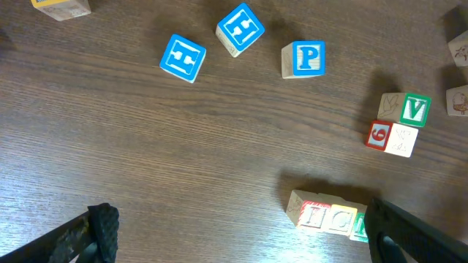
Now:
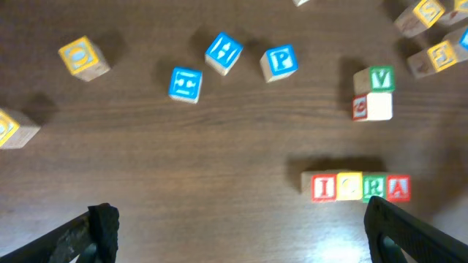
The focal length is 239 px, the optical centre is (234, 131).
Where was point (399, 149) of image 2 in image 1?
[403, 187]
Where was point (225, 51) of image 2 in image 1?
[243, 29]
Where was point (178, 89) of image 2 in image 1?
[172, 63]
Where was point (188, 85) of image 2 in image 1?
[186, 61]
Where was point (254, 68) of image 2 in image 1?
[272, 56]
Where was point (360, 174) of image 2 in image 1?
[355, 209]
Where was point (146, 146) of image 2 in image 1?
[120, 120]
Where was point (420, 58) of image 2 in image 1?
[462, 94]
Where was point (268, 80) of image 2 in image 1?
[284, 76]
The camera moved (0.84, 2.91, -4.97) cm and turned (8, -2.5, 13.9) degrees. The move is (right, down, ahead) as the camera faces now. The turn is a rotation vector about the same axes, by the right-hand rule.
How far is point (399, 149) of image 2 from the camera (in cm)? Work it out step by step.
In image 1: (403, 187)
Lens distortion: small
Without the rotation = (403, 187) rotated by (-8, 2.5, -13.9) degrees = (438, 179)
Disparity in x = 438 - 399 = 39 px
Pixels from centre = 438 - 234 = 204 px
Depth = (focal length × move right - pixels from centre × move ahead) / disparity = (239 × 0.84 - 204 × (-4.97)) / 39 = (200.76 - (-1013.88)) / 39 = 1214.64 / 39 = 31.1 cm
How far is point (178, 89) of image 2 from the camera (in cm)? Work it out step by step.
In image 1: (172, 63)
Lens distortion: small
Without the rotation = (172, 63) rotated by (-8, 2.5, -13.9) degrees = (174, 113)
Disparity in y = 113 - 89 = 24 px
Pixels from centre = 113 - 131 = -18 px
Depth = (focal length × move down - pixels from centre × move ahead) / disparity = (239 × 2.91 - (-18) × (-4.97)) / 24 = (695.49 - 89.46) / 24 = 606.03 / 24 = 25.3 cm
